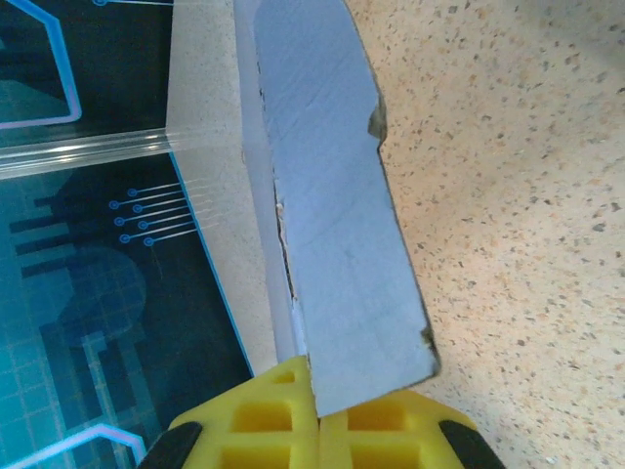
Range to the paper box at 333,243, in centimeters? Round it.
Around 7 centimeters.
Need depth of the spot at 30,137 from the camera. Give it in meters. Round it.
Around 0.69 meters.
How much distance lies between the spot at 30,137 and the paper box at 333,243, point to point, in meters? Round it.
Around 0.83 meters.
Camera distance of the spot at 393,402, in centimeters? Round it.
Around 7 centimeters.
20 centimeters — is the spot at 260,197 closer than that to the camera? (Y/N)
N.
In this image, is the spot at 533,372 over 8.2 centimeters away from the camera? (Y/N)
Y.
